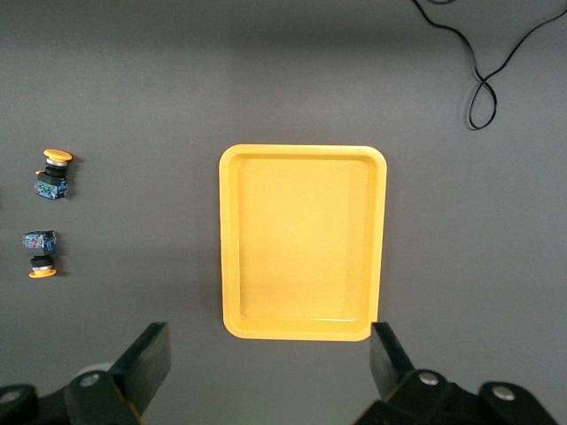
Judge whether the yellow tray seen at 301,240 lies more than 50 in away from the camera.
Nope
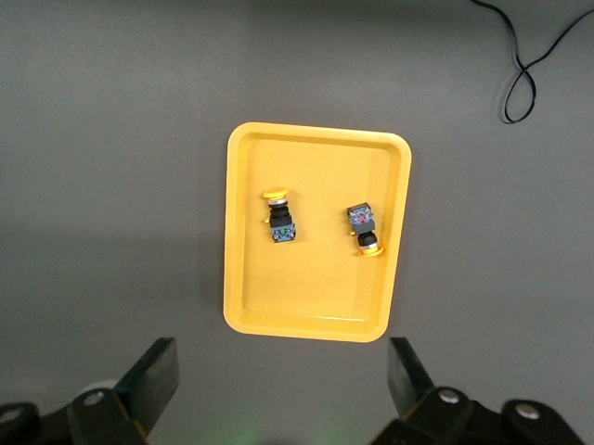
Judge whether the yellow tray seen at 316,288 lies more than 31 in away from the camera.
Nope
